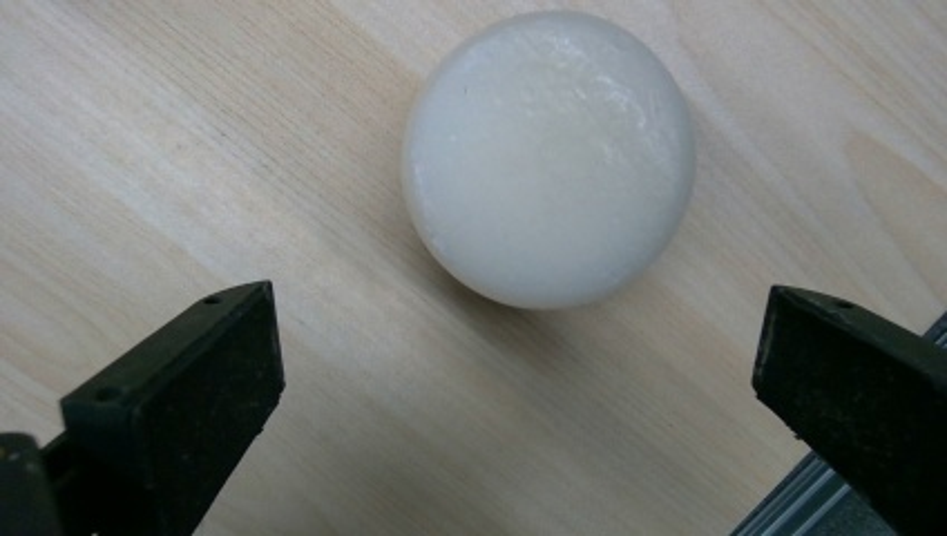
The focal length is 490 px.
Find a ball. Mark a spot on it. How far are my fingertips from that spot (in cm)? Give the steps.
Where the fingertips would meet: pixel (511, 296), depth: about 11.2 cm
Ball: pixel (548, 157), depth: about 10.4 cm
Forward = object depth - fingertip depth = 10.4 - 11.2 = -0.8 cm
Right of the fingertips: about 0.7 cm
Down from the fingertips: about -3.0 cm
Straight-line distance = sqrt(forward^2 + right^2 + down^2) = sqrt((-0.8)^2 + 0.7^2 + (-3.0)^2) = 3.2 cm
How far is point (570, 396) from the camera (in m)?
0.152
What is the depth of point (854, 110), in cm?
13.8
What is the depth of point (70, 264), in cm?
14.7
